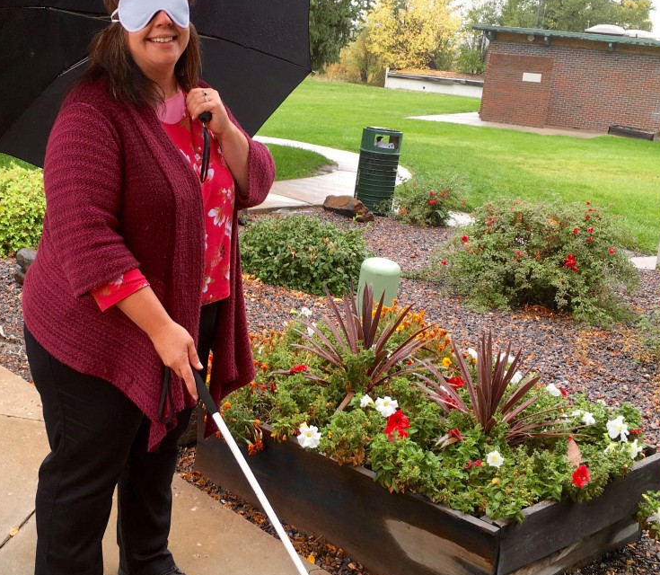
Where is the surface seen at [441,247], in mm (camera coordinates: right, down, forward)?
(962, -346, 7138)

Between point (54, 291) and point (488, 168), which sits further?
point (488, 168)

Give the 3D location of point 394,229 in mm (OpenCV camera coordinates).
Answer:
(715, -642, 9133)

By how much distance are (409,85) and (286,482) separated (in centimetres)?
4799

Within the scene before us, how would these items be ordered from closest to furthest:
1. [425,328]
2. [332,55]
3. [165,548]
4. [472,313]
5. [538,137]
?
[165,548], [425,328], [472,313], [332,55], [538,137]

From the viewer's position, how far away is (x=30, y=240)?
6409 millimetres

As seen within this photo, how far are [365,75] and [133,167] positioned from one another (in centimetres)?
5414

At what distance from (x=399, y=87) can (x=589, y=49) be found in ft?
66.0

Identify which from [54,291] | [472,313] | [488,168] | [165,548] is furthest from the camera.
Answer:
[488,168]

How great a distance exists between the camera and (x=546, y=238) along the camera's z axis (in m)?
6.33

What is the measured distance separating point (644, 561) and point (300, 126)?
19157 mm

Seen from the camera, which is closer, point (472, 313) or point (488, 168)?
point (472, 313)

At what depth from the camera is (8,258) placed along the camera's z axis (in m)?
6.30

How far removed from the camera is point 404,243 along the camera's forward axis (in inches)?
332

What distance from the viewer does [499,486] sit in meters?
2.63

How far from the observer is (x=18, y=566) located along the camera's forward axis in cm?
267

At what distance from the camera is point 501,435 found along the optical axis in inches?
114

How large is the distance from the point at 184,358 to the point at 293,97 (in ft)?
106

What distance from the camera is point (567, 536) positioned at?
9.05 ft

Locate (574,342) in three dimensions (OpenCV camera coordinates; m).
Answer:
(1.65, 0.37, 5.62)

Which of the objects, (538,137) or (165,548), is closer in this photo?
(165,548)

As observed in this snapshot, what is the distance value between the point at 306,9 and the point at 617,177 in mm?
15469

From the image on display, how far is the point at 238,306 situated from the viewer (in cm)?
239
